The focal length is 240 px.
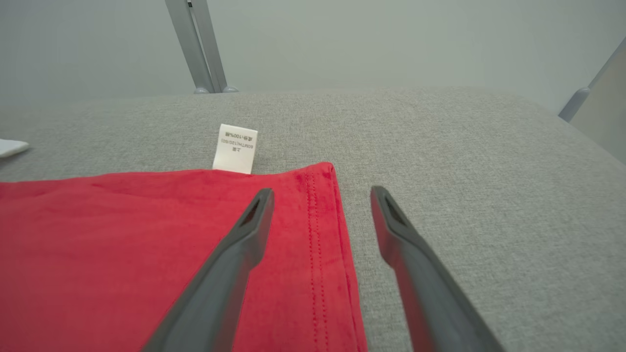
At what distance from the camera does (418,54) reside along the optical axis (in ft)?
1.786

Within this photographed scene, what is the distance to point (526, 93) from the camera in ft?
2.056

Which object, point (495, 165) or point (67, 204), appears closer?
point (67, 204)

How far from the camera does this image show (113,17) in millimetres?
451

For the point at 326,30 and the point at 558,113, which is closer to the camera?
the point at 326,30

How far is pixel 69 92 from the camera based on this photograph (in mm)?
546

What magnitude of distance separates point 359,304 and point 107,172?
0.197m

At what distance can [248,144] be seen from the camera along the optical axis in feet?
0.548

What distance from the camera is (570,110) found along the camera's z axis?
655 mm

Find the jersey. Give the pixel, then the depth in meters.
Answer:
(97, 244), 0.135 meters

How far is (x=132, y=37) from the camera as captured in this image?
0.481 metres

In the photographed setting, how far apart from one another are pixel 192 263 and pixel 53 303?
0.067 meters

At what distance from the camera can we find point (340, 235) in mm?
142

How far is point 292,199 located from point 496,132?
21.5 cm

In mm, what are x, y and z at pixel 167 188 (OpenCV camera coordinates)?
(-97, 9, 162)

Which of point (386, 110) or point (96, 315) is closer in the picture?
point (96, 315)

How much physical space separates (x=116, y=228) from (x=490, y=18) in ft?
2.347

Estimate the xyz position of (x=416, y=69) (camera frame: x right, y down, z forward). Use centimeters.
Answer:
(24.9, -25.3, 56.9)
